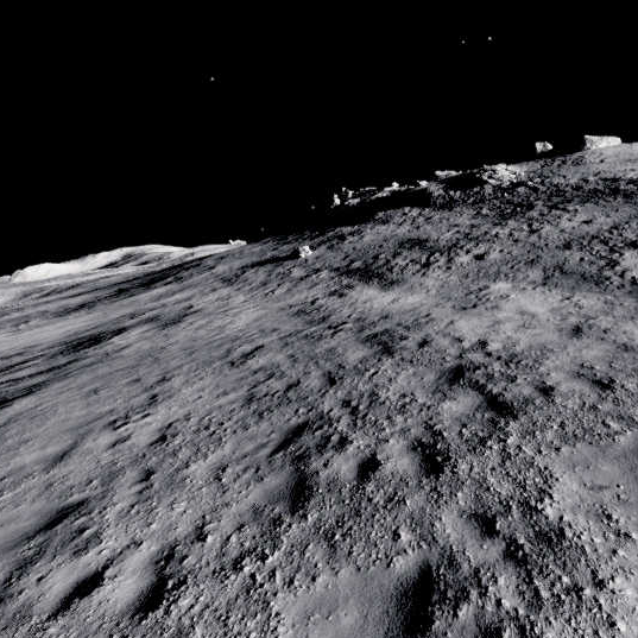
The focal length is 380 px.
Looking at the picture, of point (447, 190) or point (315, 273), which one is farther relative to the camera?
point (447, 190)

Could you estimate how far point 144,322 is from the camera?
23.3 meters

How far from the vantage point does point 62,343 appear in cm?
2155

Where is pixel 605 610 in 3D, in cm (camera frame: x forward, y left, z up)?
(351, -275, -279)

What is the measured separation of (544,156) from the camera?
57.5 metres

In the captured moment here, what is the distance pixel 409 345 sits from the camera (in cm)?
1130

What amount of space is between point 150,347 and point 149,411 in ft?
24.0

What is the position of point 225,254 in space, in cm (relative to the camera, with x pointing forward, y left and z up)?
(5895, 1426, 983)

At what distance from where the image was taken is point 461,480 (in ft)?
18.1

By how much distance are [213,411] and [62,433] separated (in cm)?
376

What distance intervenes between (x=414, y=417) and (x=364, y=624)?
3.97m

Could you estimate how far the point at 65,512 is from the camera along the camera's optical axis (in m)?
6.50

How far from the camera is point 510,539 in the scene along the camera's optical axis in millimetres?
4408

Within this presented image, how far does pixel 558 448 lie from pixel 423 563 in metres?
3.03

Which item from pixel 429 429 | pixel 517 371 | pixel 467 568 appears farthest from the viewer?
pixel 517 371

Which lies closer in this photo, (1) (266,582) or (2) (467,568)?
(2) (467,568)

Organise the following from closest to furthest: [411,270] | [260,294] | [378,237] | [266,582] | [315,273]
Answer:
[266,582] < [411,270] < [260,294] < [315,273] < [378,237]

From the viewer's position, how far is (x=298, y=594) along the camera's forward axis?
14.2ft

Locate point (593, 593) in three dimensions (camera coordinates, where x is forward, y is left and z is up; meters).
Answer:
(3.68, -2.75, -2.75)

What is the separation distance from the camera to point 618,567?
12.8 ft

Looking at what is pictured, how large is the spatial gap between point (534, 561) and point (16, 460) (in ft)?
33.2

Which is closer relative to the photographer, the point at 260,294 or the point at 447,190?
the point at 260,294

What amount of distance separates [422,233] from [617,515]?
3074cm
